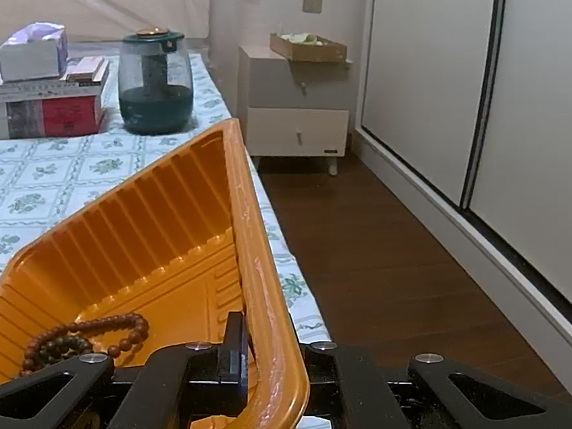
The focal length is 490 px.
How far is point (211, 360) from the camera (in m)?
0.096
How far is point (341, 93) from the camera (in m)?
1.856
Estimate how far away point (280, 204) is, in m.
1.769
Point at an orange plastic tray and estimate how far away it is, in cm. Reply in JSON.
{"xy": [174, 246], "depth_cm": 35.0}
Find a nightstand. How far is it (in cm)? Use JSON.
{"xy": [292, 106], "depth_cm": 184.7}
